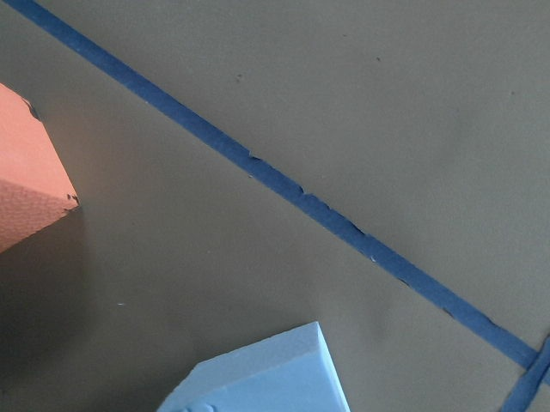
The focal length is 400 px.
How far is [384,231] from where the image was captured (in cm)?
19.3

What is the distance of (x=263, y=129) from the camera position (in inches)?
7.95

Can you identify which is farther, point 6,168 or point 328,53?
point 328,53

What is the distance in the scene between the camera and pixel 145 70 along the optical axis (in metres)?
0.21

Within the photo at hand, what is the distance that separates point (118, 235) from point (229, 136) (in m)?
0.07

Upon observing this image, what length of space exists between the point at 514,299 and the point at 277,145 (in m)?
0.13

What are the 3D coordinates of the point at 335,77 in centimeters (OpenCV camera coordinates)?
(3.1, -6.7, 20.4)

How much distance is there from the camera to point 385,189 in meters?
0.20

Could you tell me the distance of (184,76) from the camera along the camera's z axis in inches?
8.17

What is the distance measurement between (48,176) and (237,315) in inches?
4.19

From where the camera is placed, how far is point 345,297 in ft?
0.62

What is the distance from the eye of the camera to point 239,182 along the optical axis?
0.652 feet

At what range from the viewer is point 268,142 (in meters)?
0.20

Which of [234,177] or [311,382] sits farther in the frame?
[234,177]

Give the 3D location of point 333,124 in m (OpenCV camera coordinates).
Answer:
(0.029, -0.042, 0.201)

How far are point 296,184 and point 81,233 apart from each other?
0.356ft

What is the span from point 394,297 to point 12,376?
18.6cm

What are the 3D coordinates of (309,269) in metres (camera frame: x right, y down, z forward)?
(0.016, 0.030, 0.191)

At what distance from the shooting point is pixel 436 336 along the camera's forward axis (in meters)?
0.18

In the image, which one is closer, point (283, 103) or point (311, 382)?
point (311, 382)

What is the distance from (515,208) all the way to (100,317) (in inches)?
8.11
